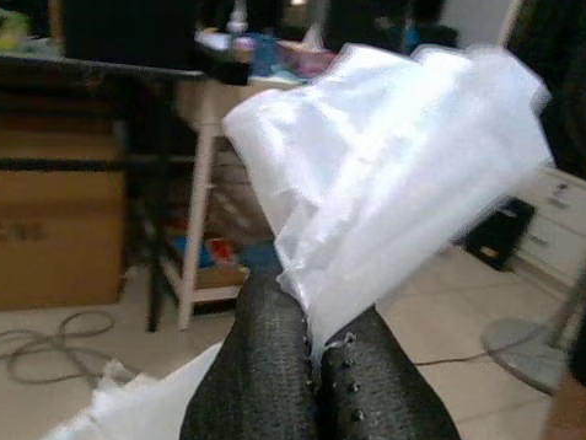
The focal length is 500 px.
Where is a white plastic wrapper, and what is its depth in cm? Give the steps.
Position in the image: (376, 161)
Opposite edges: (274, 230), (541, 83)
Apparent span = sqrt((541 - 274)^2 + (230 - 83)^2) = 305 px
True span: about 5.1 cm
Distance = focal length * true span / apparent span = 500 * 5.1 / 305 = 8.4 cm
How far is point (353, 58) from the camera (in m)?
0.098
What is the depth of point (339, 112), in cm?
9.6
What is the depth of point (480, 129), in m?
0.078
